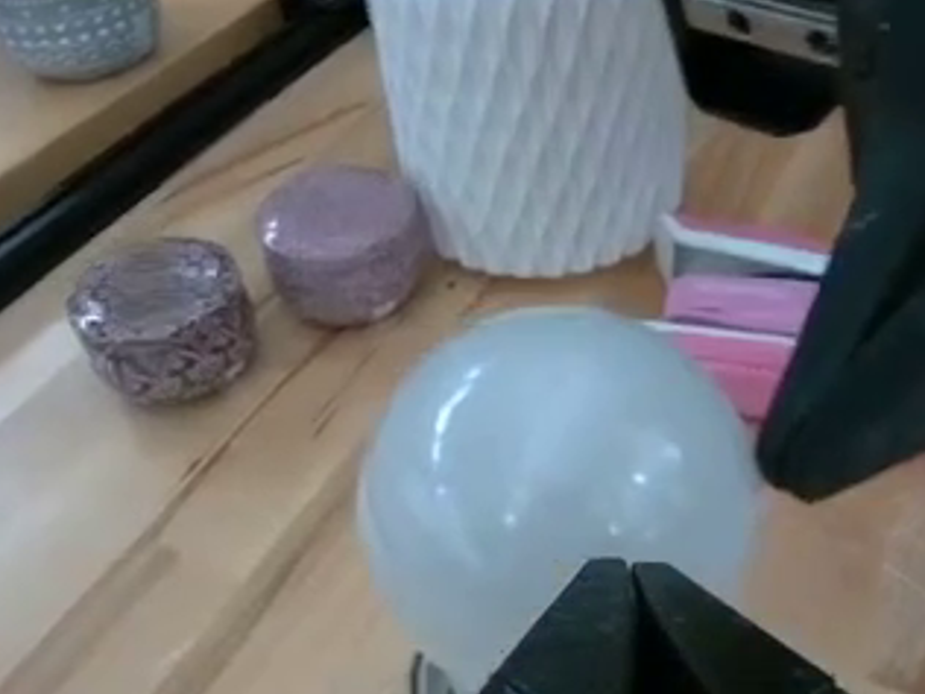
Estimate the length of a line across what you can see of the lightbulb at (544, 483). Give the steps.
True span ≈ 5.7 cm
Endpoints: (366, 547), (735, 416)
Apparent span = √((735 − 366)² + (547 − 416)²) = 392 px
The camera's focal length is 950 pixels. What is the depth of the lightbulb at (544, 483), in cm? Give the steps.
Depth = focal length × true span / apparent span = 950 × 5.7 / 392 = 13.8 cm
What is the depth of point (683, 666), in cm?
7.8
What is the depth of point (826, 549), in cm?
28.9
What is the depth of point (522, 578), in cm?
12.9
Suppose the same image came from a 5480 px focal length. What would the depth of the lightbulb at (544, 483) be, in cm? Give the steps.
Depth = focal length × true span / apparent span = 5480 × 5.7 / 392 = 79.7 cm
